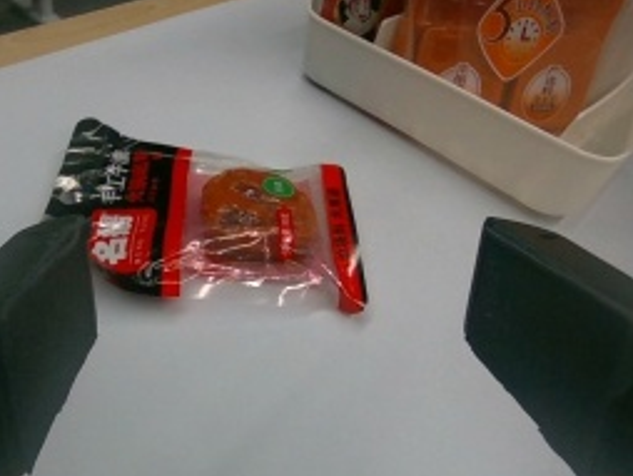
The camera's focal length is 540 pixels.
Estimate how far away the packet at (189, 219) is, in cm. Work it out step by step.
Actual size ≈ 15.5 cm
Edges: (54, 194), (357, 252)
Apparent size = √((357 - 54)² + (252 - 194)²) = 309 px
Depth = focal length × actual size / apparent size = 540 × 15.5 / 309 = 27.1 cm
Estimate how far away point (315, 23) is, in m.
0.36
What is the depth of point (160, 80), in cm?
37.7
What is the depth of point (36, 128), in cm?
32.2
